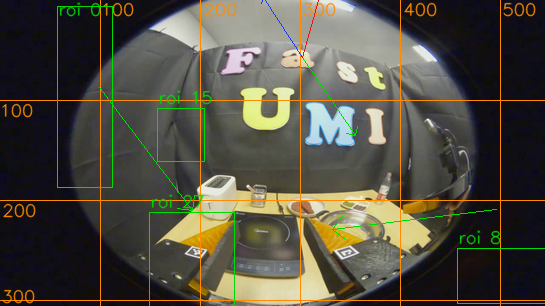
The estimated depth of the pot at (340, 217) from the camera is 41.0 cm.
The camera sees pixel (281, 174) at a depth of 70.2 cm.
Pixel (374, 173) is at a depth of 68.6 cm.
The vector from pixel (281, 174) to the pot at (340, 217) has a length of 38.8 cm.
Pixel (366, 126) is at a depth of 64.8 cm.
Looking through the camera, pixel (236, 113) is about 66.2 cm away.
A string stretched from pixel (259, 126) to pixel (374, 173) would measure 77.6 cm.
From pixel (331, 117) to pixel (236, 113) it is 50.3 cm.
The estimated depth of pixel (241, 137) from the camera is 68.1 cm.
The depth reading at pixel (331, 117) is 64.6 cm.
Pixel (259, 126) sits 66.1 cm from the camera.
